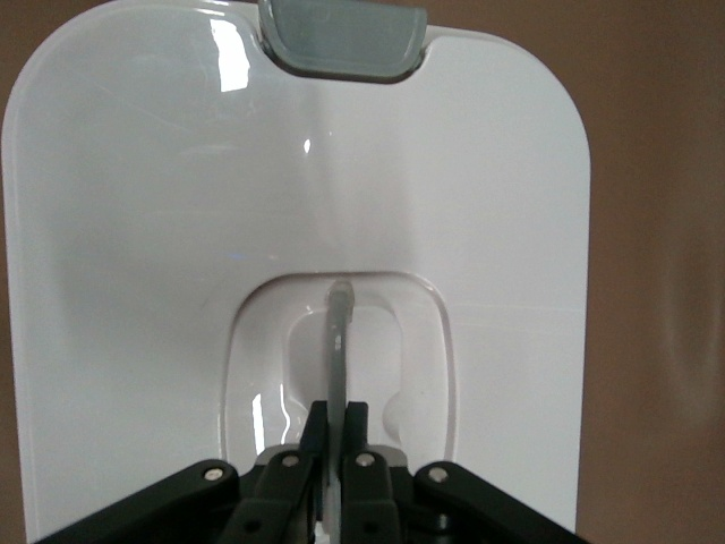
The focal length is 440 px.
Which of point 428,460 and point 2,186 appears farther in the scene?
point 428,460

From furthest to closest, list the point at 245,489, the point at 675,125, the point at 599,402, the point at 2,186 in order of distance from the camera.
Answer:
the point at 599,402, the point at 675,125, the point at 2,186, the point at 245,489

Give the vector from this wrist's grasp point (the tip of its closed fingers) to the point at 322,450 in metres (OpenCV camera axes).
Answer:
(-0.003, -0.011, -0.034)

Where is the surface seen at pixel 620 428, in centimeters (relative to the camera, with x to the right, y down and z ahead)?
(30.8, 18.4, 52.7)

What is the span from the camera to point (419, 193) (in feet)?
0.581

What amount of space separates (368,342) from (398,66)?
11.0 cm

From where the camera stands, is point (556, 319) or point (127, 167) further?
point (556, 319)

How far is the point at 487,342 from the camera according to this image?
0.187m

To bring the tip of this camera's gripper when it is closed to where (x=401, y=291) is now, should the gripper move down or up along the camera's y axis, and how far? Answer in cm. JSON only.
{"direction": "up", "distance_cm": 5.6}

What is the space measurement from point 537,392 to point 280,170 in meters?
0.141

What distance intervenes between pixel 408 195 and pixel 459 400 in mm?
89

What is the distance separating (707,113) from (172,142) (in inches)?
21.88

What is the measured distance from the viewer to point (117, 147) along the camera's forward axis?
156 mm

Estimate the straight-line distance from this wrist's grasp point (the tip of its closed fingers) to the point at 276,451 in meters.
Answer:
0.044

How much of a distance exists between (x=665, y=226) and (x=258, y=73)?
1.644ft

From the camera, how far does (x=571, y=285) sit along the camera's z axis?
0.618 ft

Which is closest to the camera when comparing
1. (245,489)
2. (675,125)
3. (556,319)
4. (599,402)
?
(245,489)

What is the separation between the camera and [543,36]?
44.9 cm

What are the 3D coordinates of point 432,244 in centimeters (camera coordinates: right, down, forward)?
(2.7, -1.3, 18.0)

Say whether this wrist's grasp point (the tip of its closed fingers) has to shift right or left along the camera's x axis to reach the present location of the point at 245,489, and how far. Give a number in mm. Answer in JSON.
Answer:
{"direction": "left", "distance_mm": 21}

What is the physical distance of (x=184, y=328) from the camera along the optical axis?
0.169m

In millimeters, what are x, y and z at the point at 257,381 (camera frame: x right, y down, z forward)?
(-43, 42, 176)

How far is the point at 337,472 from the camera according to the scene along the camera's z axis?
12.7cm

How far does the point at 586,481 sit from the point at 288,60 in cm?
58.4

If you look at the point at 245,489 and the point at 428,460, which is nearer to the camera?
the point at 245,489

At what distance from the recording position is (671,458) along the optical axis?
53.9 cm

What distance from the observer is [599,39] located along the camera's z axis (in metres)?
0.453
